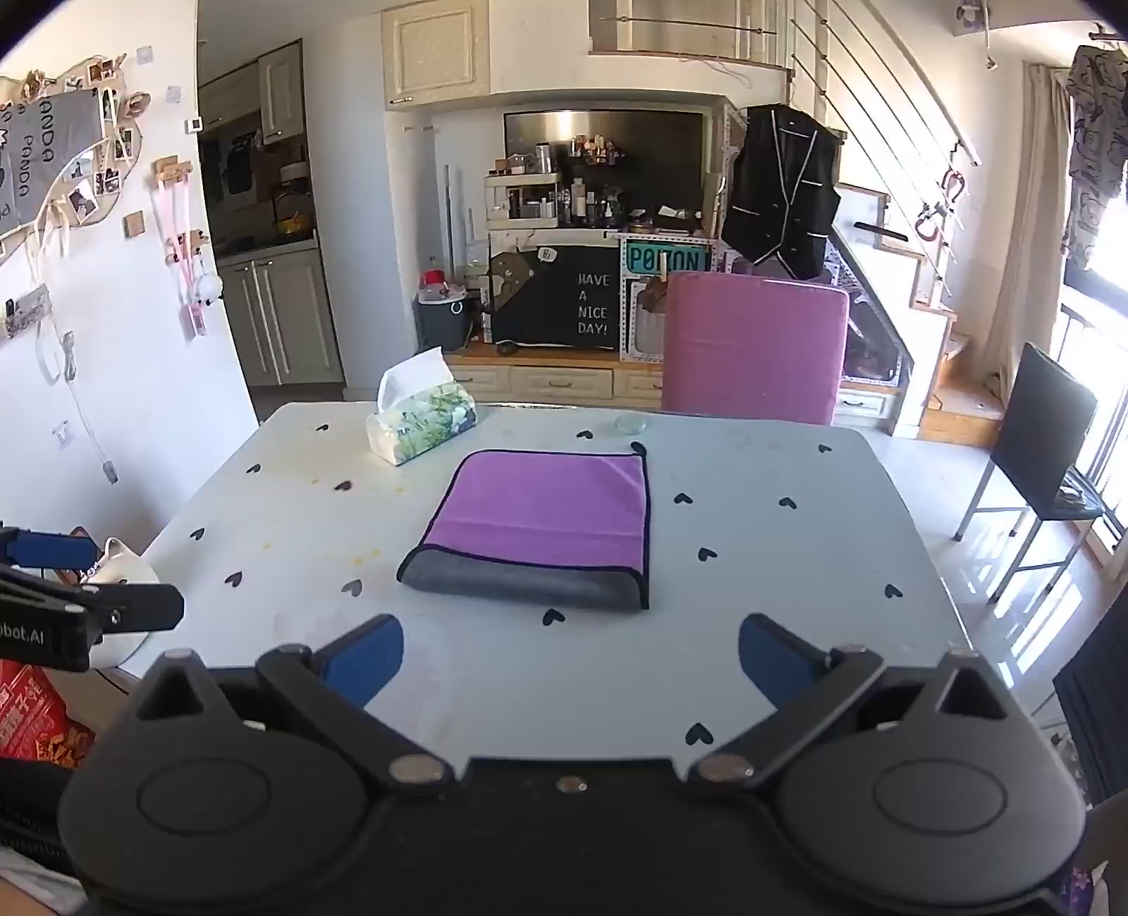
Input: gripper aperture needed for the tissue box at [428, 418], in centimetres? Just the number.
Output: 9.2
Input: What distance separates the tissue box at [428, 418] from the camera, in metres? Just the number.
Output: 0.824
